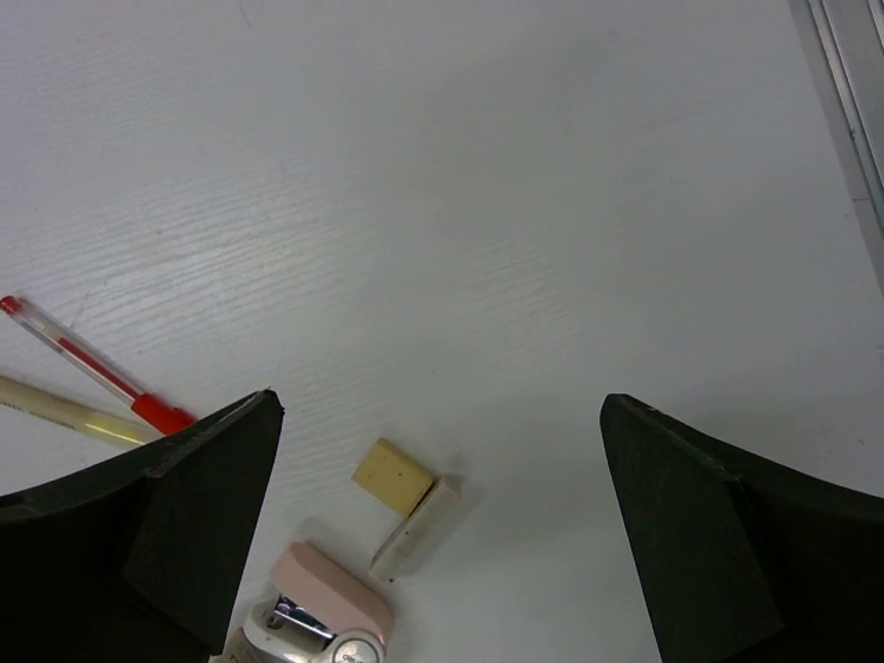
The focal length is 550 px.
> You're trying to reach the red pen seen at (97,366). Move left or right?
Left.
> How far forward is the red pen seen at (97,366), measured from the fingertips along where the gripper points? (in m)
Around 0.074 m.
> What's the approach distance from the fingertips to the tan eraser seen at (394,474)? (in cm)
Around 3.1 cm.
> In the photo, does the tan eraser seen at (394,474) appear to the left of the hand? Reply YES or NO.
YES.
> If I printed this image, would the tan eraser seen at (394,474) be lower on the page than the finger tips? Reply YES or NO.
YES.
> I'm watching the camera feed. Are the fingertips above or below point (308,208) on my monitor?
Below.
